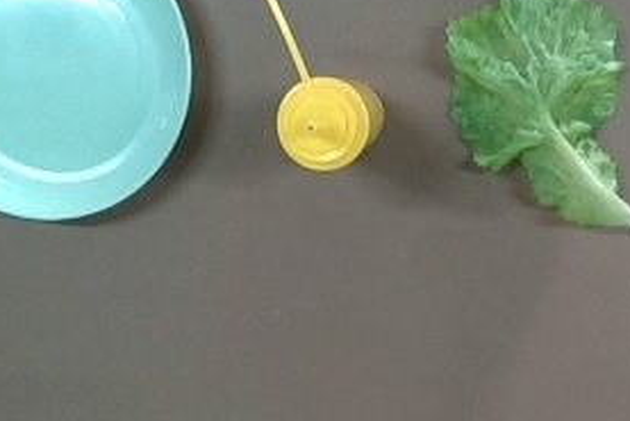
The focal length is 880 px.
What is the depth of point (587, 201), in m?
0.565
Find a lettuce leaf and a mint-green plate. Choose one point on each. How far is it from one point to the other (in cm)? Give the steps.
Lettuce leaf: pixel (533, 58), depth ≈ 56.5 cm
Mint-green plate: pixel (39, 60), depth ≈ 57.6 cm
Gap in the image plane ≈ 32.3 cm
Depth gap = 57.6 - 56.5 = 1.1 cm
Total distance = sqrt(gap in the image plane^2 + depth gap^2) = sqrt(32.3^2 + 1.1^2) = 32.3 cm
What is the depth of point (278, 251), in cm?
60.7
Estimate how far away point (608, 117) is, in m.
0.588
